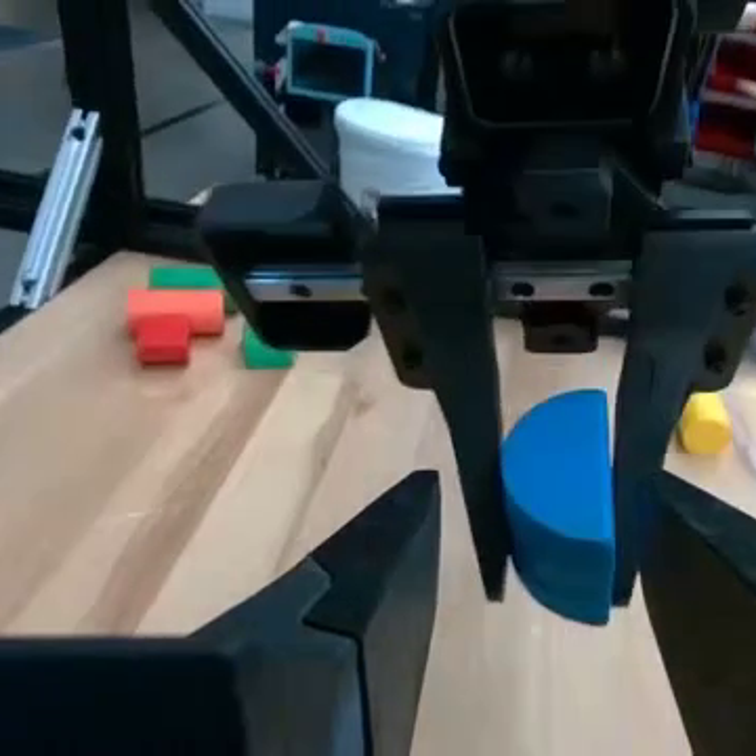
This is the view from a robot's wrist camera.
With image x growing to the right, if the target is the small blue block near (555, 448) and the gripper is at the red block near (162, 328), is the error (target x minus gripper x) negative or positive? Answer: Positive.
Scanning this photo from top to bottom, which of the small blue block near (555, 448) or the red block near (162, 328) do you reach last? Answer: The small blue block.
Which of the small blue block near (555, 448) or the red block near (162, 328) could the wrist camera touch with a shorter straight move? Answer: The small blue block.
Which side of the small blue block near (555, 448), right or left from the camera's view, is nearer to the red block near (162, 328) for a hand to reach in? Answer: Left.
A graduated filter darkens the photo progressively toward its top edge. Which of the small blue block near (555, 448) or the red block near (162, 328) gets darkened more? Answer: The red block.
